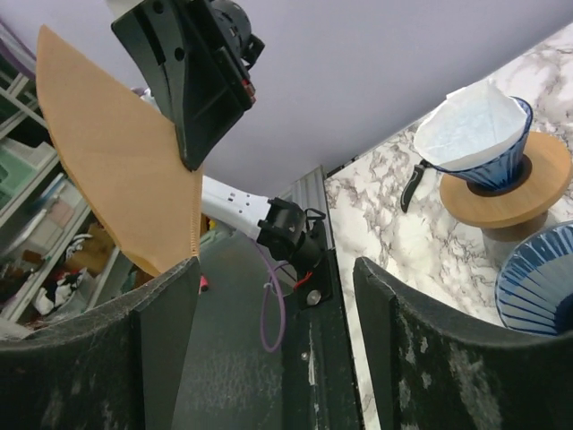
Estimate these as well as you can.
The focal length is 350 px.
In this image, the depth of the surface at (98, 257) is roughly 87.4 inches.
The straight-line distance between the filter at (116, 170) and the empty dripper at (537, 287) is 10.9 inches.
The surface at (214, 128) and the surface at (407, 296) sit about 8.2 inches from each other.
Relative to the camera, the filter at (116, 170) sits at a depth of 7.0 inches.
The photo places the surface at (5, 272) at a depth of 71.8 inches.
Of the surface at (4, 270) and the empty dripper at (537, 287), the one farther from the camera is the surface at (4, 270).
